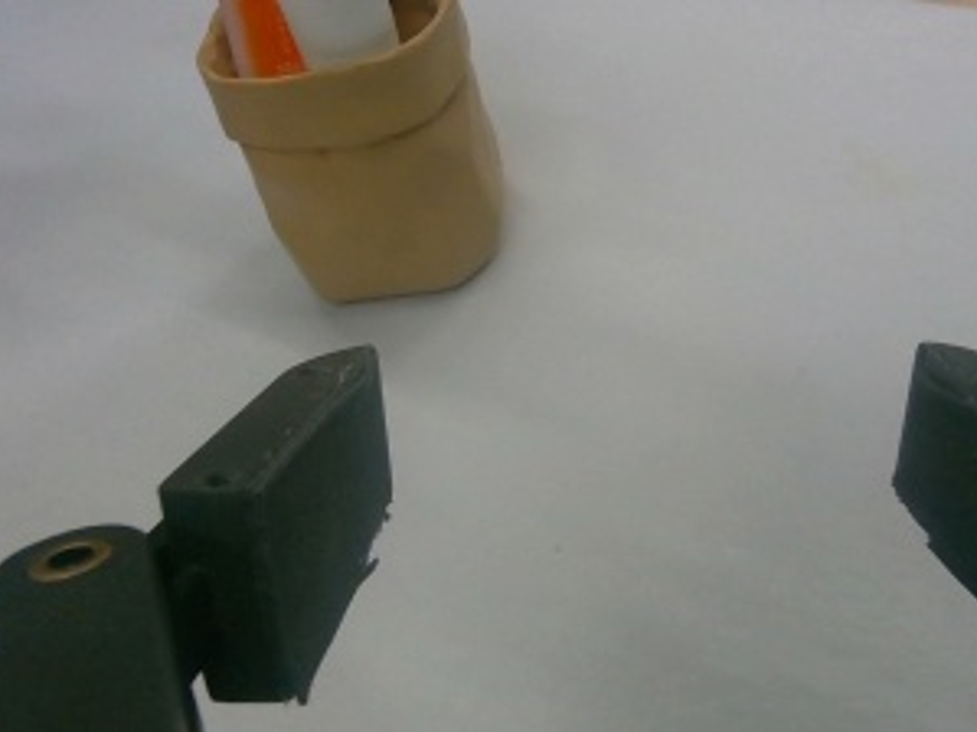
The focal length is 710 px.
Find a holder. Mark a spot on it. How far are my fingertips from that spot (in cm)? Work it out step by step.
Where the fingertips would meet: at (649, 433), depth ~ 11.2 cm
Holder: at (357, 155), depth ~ 18.1 cm
Ahead = object depth - fingertip depth = 18.1 - 11.2 = 6.9 cm
Right of the fingertips ~ -6.9 cm
Down from the fingertips ~ -6.7 cm
Distance = sqrt(ahead**2 + right**2 + down**2) = sqrt(6.9**2 + (-6.9)**2 + (-6.7)**2) = 11.8 cm
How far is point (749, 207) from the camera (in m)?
0.241
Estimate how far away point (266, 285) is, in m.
0.235
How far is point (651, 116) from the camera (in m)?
0.280
